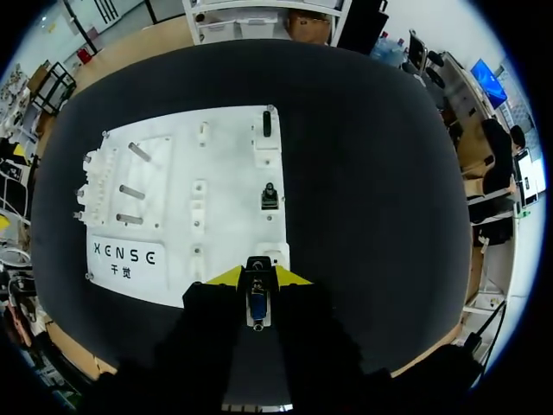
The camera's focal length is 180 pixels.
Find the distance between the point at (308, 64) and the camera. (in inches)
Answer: Estimated at 10.0 inches.
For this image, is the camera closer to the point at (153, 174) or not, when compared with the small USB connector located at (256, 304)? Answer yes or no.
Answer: No
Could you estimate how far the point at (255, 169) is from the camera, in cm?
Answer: Roughly 20.1 centimeters.
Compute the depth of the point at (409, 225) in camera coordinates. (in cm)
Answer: Roughly 20.3 centimeters from the viewpoint.
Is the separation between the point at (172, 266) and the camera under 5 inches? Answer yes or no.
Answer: No
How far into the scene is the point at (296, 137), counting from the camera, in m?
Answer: About 0.220 meters from the camera.
